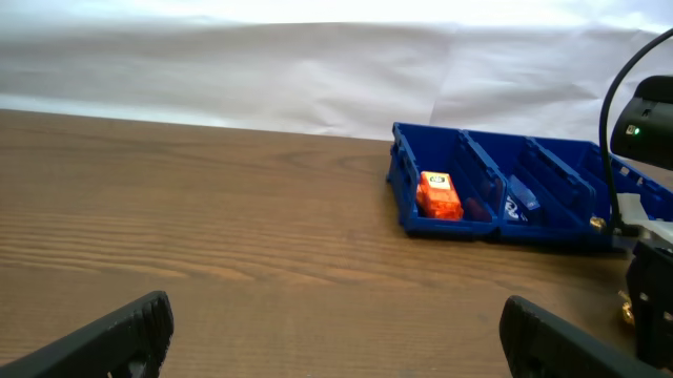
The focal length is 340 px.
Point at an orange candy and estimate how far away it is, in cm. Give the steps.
Location: (437, 200)
Opposite edges: (416, 193), (457, 197)
Size in pixels = √((457 − 416)² + (197 − 193)²) = 41 px
True size ≈ 4.6 cm
Depth = focal length × true size / size in pixels = 340 × 4.6 / 41 = 38.1 cm
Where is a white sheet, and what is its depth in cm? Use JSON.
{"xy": [298, 66], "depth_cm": 55.8}
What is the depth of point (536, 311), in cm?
8.1
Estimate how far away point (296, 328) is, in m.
0.283
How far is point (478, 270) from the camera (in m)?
0.362
